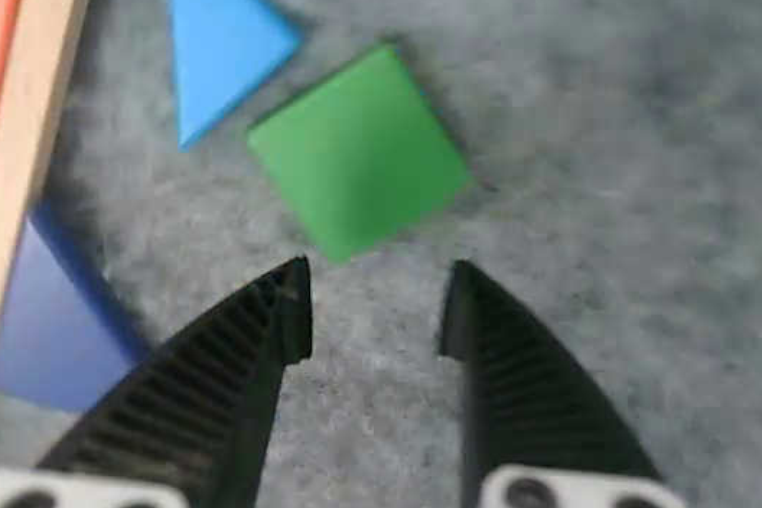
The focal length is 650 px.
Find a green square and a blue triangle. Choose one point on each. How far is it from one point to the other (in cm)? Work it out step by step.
Green square: pixel (360, 150), depth ~ 13.8 cm
Blue triangle: pixel (220, 18), depth ~ 12.6 cm
Gap in the image plane ~ 3.7 cm
Depth gap = 13.8 - 12.6 = 1.2 cm
Straight-line distance = sqrt(gap in the image plane**2 + depth gap**2) = sqrt(3.7**2 + 1.2**2) = 3.9 cm
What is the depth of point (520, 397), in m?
0.091
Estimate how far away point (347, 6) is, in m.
0.135
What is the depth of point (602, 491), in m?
0.072
